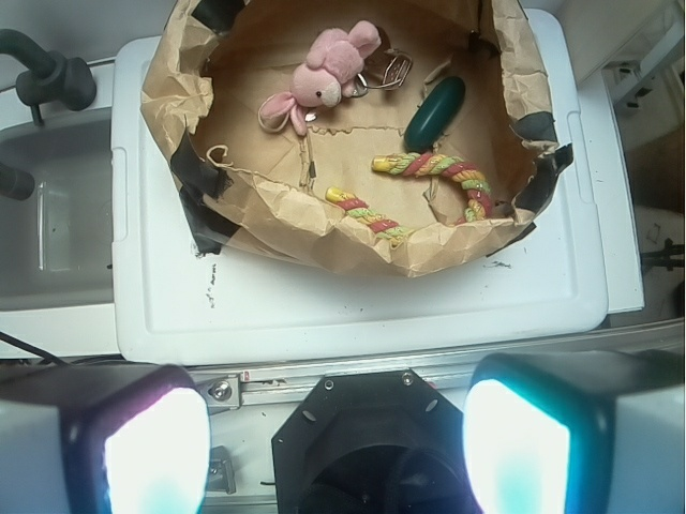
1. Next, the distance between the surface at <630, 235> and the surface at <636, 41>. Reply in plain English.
Roughly 0.158 m in a straight line.
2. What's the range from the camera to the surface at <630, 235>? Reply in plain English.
It's 0.290 m away.
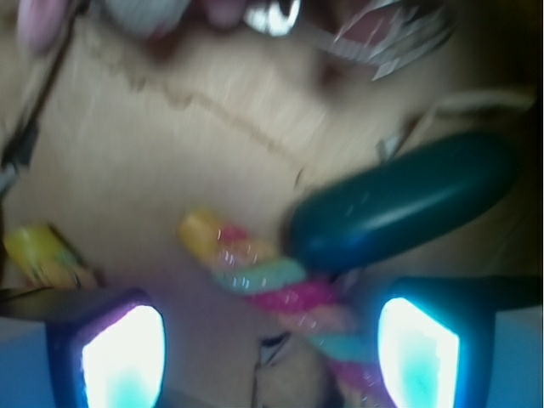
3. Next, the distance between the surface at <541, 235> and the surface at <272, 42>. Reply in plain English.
Roughly 0.116 m in a straight line.
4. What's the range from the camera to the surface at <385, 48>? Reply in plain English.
It's 0.073 m away.
